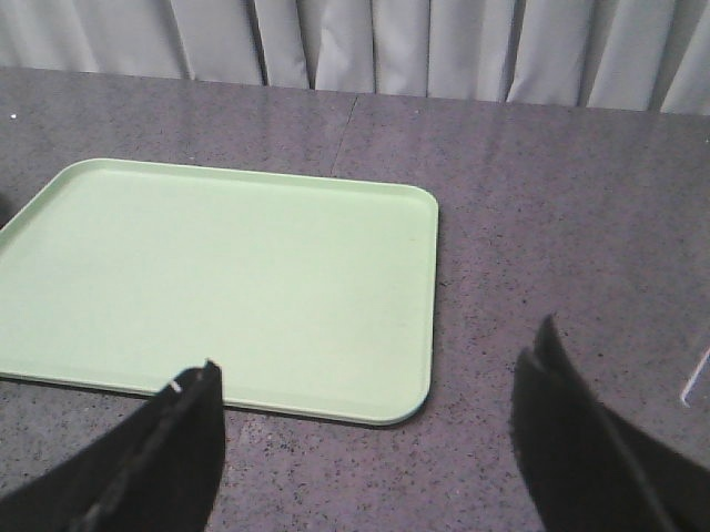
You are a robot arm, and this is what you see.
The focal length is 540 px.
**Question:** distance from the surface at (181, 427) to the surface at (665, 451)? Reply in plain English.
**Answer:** Straight-line distance, the surface at (181, 427) to the surface at (665, 451): 7.5 cm.

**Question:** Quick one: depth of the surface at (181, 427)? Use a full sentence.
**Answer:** The range from the camera to the surface at (181, 427) is 9.3 cm.

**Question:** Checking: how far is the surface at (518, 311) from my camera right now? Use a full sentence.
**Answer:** The surface at (518, 311) appears at a camera distance of 42.9 cm.

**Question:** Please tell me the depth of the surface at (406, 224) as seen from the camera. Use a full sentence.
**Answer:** The surface at (406, 224) has a depth from the camera of 50.5 cm.

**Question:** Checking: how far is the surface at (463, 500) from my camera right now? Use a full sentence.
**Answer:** The camera sees the surface at (463, 500) at a depth of 31.6 cm.

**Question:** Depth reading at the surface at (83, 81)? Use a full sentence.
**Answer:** The depth of the surface at (83, 81) is 75.0 cm.

